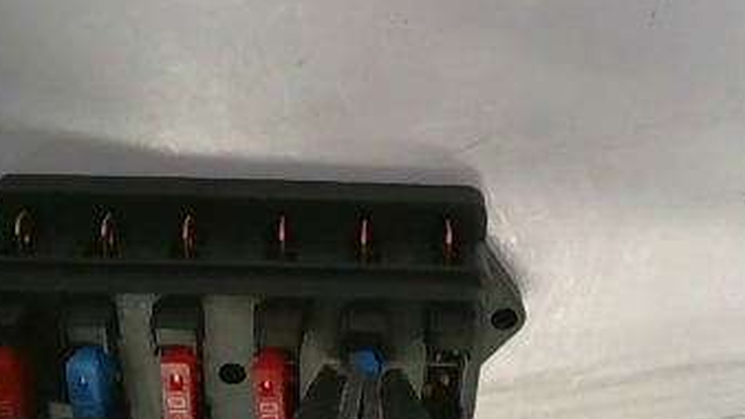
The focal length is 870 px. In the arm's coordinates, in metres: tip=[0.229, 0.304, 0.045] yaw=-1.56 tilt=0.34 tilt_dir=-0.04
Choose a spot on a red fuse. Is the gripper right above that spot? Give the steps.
Red fuse: at (179, 362)
Where the gripper would land: (346, 359)
Gap right in the image ~ -0.028 m
Gap up in the image ~ 0.005 m
Image right, in the arm's axes = (cos(yaw), sin(yaw)) = (cos(-1.56), sin(-1.56)) = (0.011, -1.000)
Image up, in the arm's axes = (-sin(yaw), cos(yaw)) = (1.000, 0.011)
Move = gap right * image right + gap up * image up = -0.028 * (0.011, -1.000) + 0.005 * (1.000, 0.011) = (0.005, 0.028) m
Target = tip + move = (0.229, 0.304) + (0.005, 0.028) = (0.234, 0.332) m
Distance to move = sqrt(0.005**2 + 0.028**2) = 0.028 m
Lined up (within 0.02 m)? 0.028 >= 0.02, so no
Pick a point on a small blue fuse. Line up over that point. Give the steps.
Small blue fuse: at (91, 373)
Where the gripper would land: (346, 359)
Gap right in the image ~ -0.043 m
Gap up in the image ~ 0.004 m
Image right, in the arm's axes = (cos(yaw), sin(yaw)) = (cos(-1.56), sin(-1.56)) = (0.011, -1.000)
Image up, in the arm's axes = (-sin(yaw), cos(yaw)) = (1.000, 0.011)
Move = gap right * image right + gap up * image up = -0.043 * (0.011, -1.000) + 0.004 * (1.000, 0.011) = (0.004, 0.043) m
Target = tip + move = (0.229, 0.304) + (0.004, 0.043) = (0.233, 0.347) m
Distance to move = sqrt(0.004**2 + 0.043**2) = 0.043 m
Lined up before the move (within 0.02 m)? 0.043 >= 0.02, so no
